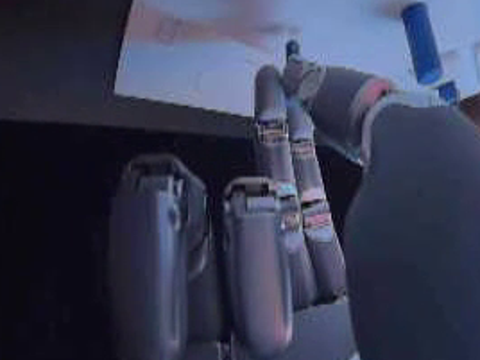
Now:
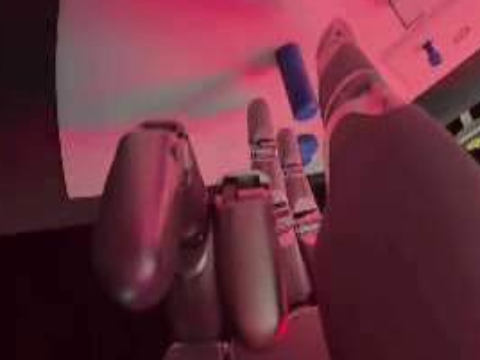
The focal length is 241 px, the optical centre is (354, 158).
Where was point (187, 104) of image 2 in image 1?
[290, 25]
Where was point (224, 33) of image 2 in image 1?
out of view
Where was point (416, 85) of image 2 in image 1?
out of view
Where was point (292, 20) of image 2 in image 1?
out of view
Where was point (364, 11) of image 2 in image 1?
out of view
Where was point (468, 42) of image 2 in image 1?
out of view
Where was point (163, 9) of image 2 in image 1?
out of view
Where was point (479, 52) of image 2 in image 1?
out of view
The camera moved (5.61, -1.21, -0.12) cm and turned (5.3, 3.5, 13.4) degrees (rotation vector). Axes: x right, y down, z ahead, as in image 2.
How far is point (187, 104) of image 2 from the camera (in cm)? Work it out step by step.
In image 1: (290, 25)
Lens distortion: too large to triangulate
Depth by eye: about 14.5 cm
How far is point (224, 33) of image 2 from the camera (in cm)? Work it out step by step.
In image 1: out of view, so can't triangulate
Depth by eye: about 11.9 cm
